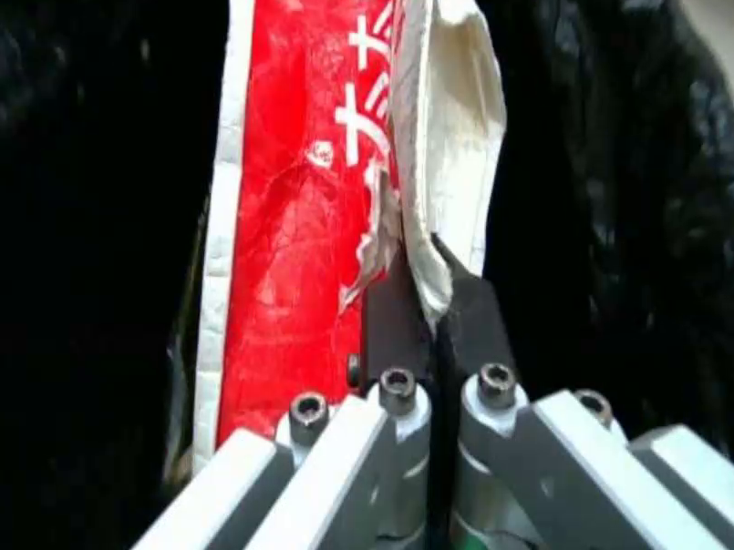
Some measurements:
[INFO] the spot at (485, 53) distance to camera: 139 mm.
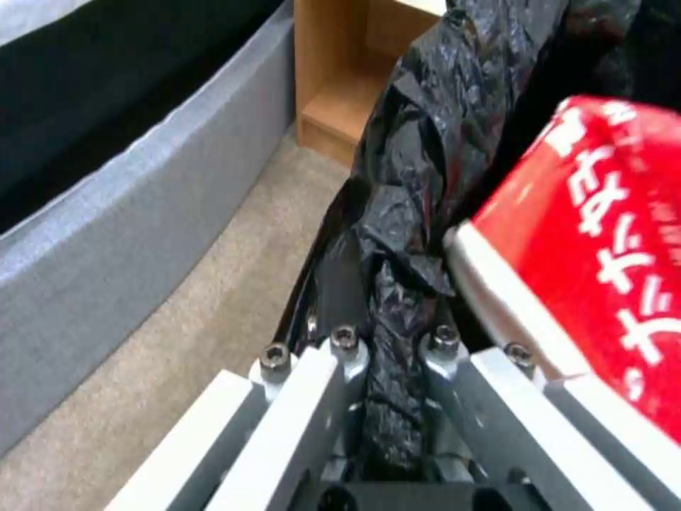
[INFO] the spot at (72, 211) distance to camera: 394 mm.
